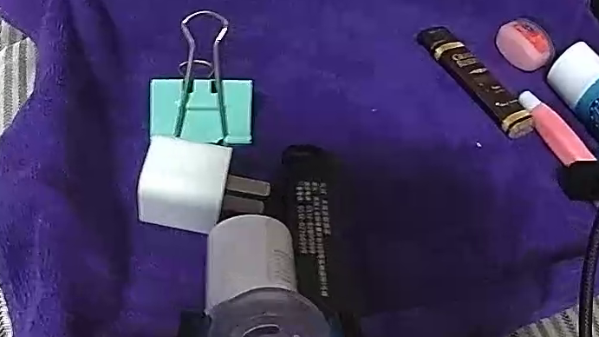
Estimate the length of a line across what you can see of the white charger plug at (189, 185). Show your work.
Actual span ≈ 4.4 cm
Edges: (138, 177), (264, 198)
Apparent span = √((264 - 138)² + (198 - 177)²) = 128 px
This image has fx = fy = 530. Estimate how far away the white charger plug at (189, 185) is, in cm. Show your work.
Depth = focal length × actual span / apparent span = 530 × 4.4 / 128 = 18.2 cm
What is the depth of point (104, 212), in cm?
17.7
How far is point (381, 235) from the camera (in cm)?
20.8
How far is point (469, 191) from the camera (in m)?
0.229
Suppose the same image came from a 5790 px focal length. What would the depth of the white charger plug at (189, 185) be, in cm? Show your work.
Depth = focal length × actual span / apparent span = 5790 × 4.4 / 128 = 199.0 cm
